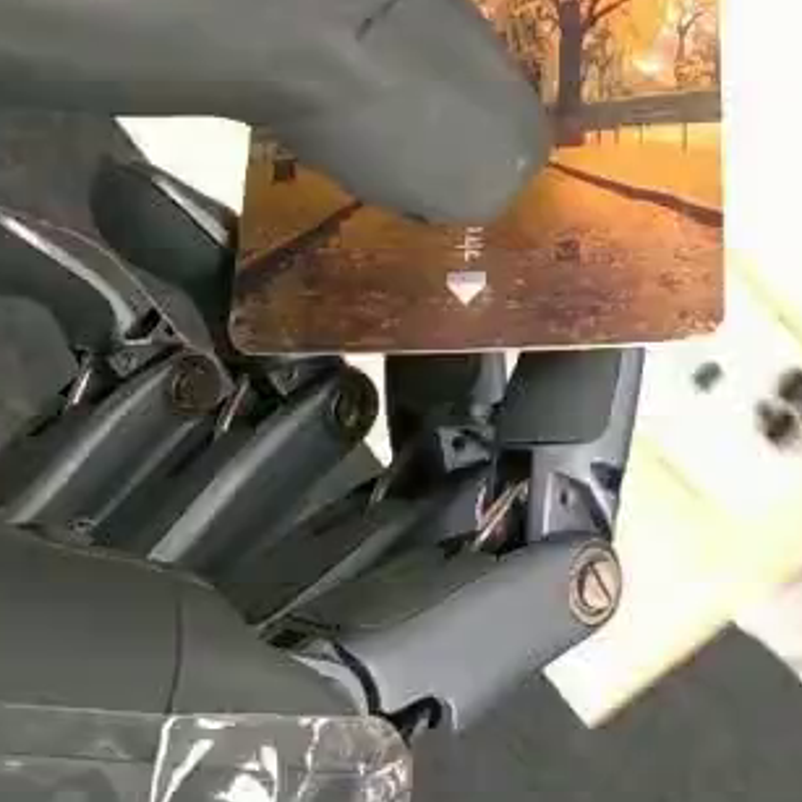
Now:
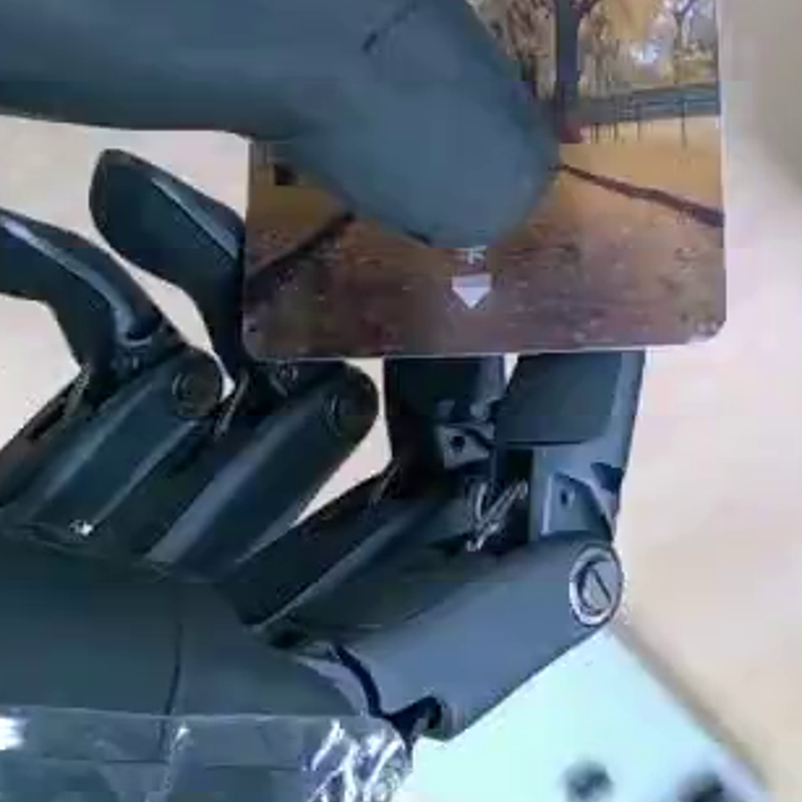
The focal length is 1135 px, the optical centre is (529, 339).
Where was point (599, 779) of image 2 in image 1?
[716, 372]
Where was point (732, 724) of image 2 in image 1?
out of view
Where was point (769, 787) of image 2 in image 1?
out of view
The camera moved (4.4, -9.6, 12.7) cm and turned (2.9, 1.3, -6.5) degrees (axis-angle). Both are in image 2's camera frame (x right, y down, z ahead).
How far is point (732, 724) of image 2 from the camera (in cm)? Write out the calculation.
In image 1: out of view, so can't triangulate
Estimated depth ≈ 38.1 cm
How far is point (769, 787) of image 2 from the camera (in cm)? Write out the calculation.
In image 1: out of view, so can't triangulate
Estimated depth ≈ 39.4 cm
